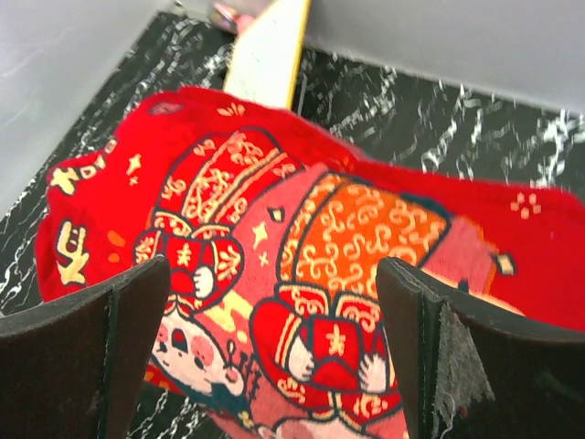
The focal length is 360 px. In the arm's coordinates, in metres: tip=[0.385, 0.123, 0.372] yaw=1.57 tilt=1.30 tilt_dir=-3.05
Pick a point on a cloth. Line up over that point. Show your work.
Cloth: at (272, 219)
Going straight down, the gripper lands at: (337, 316)
Error right in the picture: about -0.054 m
Error up in the picture: about 0.088 m
Picture right, in the arm's axes = (cos(yaw), sin(yaw)) = (cos(1.57), sin(1.57)) = (0.001, 1.000)
Picture up, in the arm's axes = (-sin(yaw), cos(yaw)) = (-1.000, 0.001)
Move = error right * picture right + error up * picture up = -0.054 * (0.001, 1.000) + 0.088 * (-1.000, 0.001) = (-0.088, -0.054) m
New position = tip + move = (0.385, 0.123) + (-0.088, -0.054) = (0.297, 0.069) m
Length of the move = sqrt((-0.088)^2 + (-0.054)^2) = 0.103 m
Already lined up (within 0.02 m)? 0.103 >= 0.02, so no
